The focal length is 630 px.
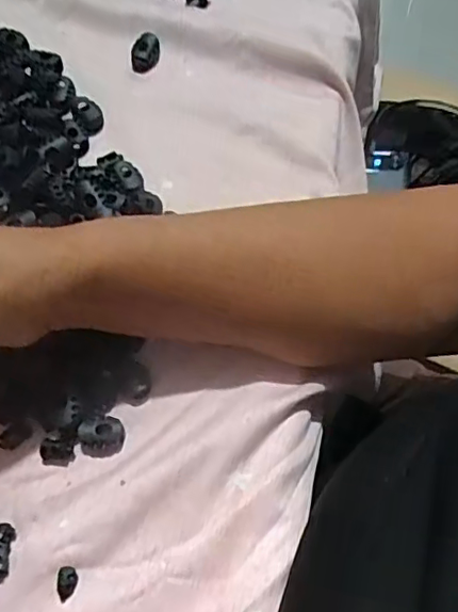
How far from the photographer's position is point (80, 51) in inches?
17.25

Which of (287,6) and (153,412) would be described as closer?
(153,412)

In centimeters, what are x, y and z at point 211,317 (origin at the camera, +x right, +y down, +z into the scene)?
(-0.8, 0.6, 30.0)

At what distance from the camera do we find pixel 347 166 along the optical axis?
41.4cm

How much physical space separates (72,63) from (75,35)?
27 millimetres

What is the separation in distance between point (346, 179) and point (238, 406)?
17.8 cm

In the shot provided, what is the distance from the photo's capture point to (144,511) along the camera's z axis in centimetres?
29.8

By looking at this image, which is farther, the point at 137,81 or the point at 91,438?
the point at 137,81

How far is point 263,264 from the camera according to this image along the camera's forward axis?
292mm

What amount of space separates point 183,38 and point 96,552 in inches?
12.89

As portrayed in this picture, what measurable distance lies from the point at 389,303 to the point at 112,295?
130 millimetres

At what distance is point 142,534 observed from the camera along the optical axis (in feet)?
0.96

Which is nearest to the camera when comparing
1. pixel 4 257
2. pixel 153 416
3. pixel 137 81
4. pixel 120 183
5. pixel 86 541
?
pixel 4 257

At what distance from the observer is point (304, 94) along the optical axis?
0.41 meters

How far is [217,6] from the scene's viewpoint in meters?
0.45

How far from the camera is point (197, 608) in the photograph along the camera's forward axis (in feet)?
0.91

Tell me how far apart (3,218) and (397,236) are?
214 mm

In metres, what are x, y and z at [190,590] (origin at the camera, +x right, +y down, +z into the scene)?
(-0.018, 0.131, 0.281)

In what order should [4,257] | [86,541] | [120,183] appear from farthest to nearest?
[120,183], [86,541], [4,257]

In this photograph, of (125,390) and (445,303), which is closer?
(445,303)

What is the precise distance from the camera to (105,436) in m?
0.31

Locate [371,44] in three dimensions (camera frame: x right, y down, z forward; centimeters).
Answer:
(13.6, -24.8, 61.0)

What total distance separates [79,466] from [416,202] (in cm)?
21.5
